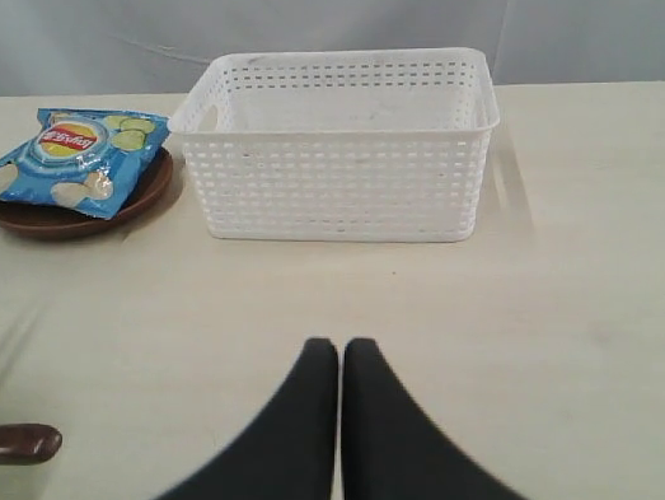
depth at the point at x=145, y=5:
100cm
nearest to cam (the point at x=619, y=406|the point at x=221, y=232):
the point at x=619, y=406
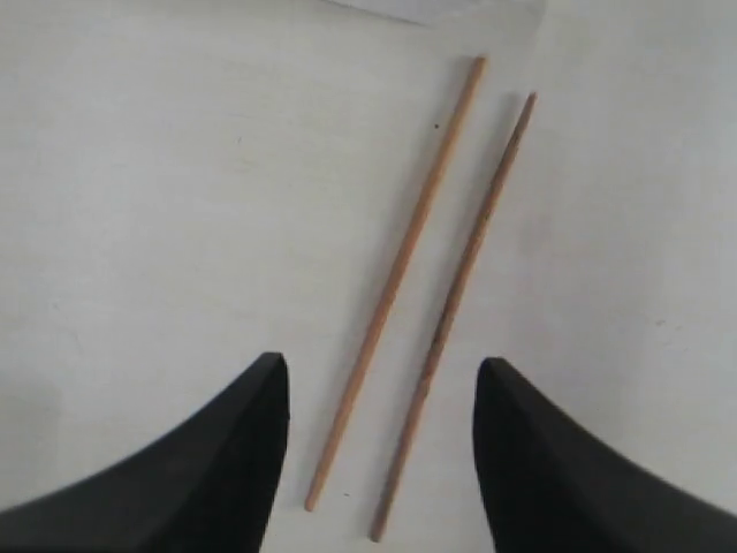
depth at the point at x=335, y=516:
29cm
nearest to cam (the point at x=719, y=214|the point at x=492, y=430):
the point at x=492, y=430
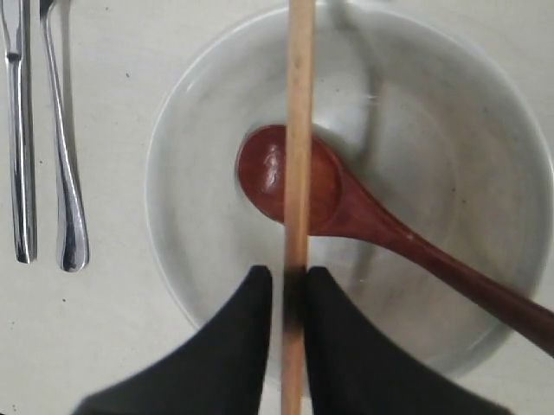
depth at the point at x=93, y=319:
24cm
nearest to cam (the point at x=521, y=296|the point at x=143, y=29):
the point at x=521, y=296
